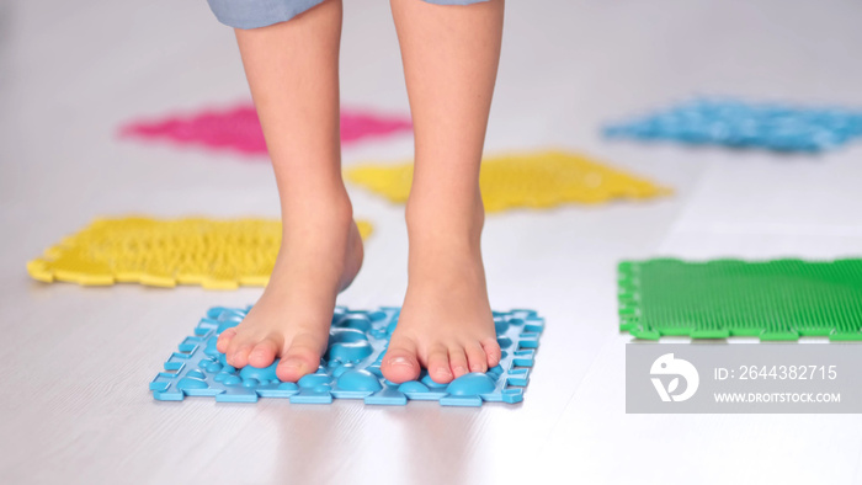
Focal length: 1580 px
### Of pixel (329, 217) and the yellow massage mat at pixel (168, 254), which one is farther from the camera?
The yellow massage mat at pixel (168, 254)

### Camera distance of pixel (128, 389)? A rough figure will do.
100 centimetres

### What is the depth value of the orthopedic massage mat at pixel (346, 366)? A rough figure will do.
102 centimetres

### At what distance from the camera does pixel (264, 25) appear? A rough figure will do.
101 centimetres

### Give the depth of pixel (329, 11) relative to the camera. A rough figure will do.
103 centimetres

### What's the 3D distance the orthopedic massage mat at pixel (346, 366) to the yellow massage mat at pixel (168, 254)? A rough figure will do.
29 centimetres

